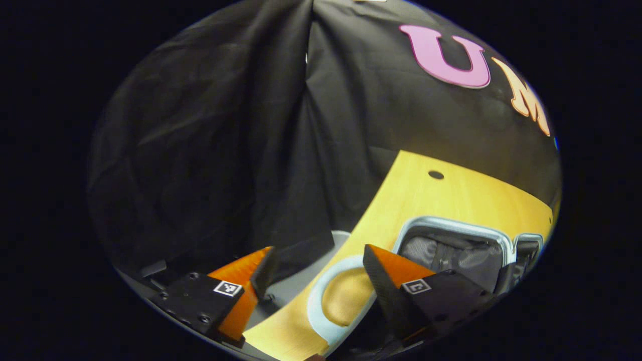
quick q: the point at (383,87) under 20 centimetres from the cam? No.
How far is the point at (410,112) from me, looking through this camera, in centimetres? 43.4 centimetres.
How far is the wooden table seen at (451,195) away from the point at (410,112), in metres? 0.337 metres.
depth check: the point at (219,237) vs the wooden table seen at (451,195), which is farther The point at (219,237).
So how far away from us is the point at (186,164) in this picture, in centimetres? 28.3 centimetres.
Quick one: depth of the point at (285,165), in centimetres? 58.5 centimetres.
